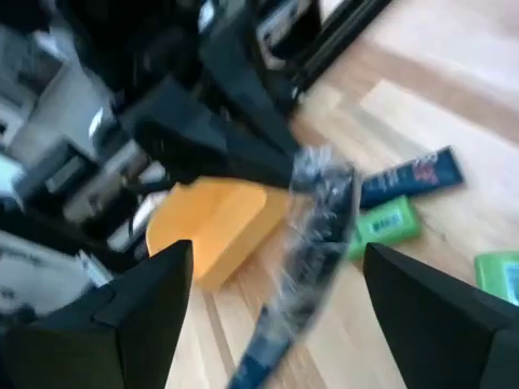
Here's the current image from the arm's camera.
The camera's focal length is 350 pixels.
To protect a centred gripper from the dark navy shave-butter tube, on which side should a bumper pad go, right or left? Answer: right
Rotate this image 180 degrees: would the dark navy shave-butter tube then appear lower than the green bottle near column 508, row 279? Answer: yes
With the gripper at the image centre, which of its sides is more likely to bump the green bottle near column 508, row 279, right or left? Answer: right
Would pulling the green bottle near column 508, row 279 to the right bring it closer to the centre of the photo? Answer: no
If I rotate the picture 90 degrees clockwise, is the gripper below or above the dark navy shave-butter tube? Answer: above
